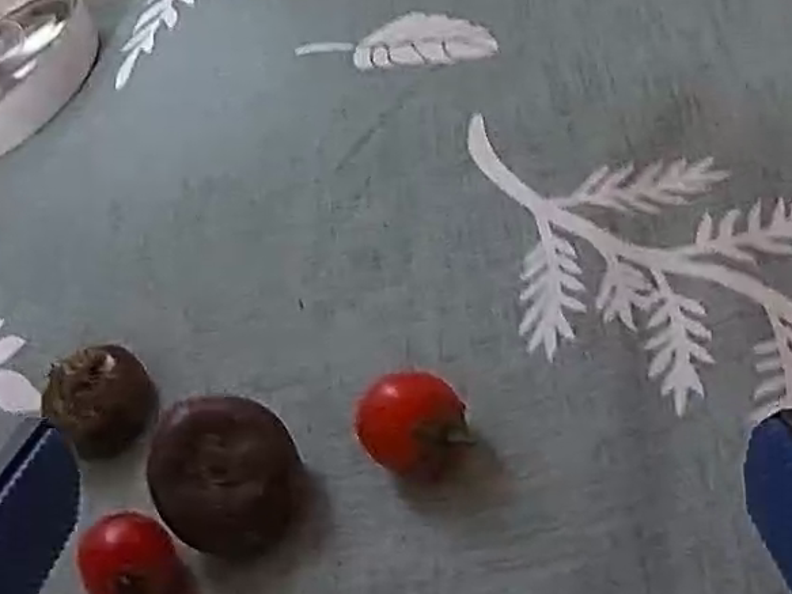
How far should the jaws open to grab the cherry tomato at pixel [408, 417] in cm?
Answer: 2.7 cm
